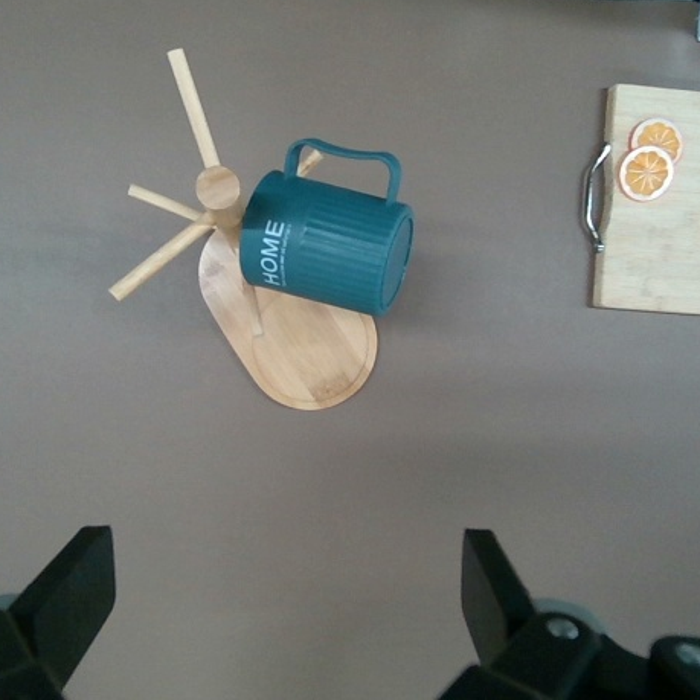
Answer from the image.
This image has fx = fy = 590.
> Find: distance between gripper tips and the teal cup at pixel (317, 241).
24 centimeters
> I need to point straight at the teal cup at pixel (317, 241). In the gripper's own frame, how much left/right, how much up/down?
right 1 centimeter, then up 11 centimeters
